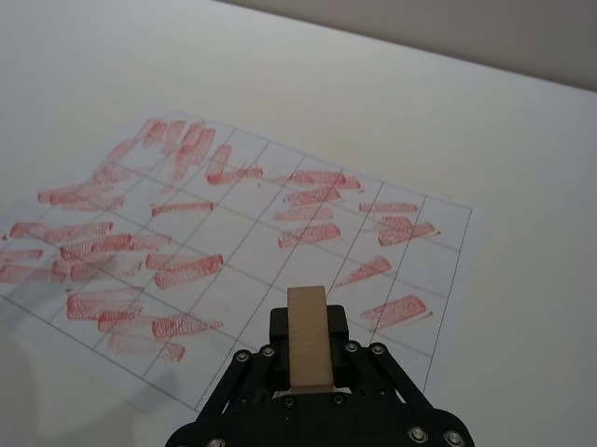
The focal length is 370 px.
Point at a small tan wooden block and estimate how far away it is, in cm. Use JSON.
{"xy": [308, 307], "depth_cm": 16.2}
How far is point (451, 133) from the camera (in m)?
0.316
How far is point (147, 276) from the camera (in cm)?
24.9
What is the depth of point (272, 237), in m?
0.261
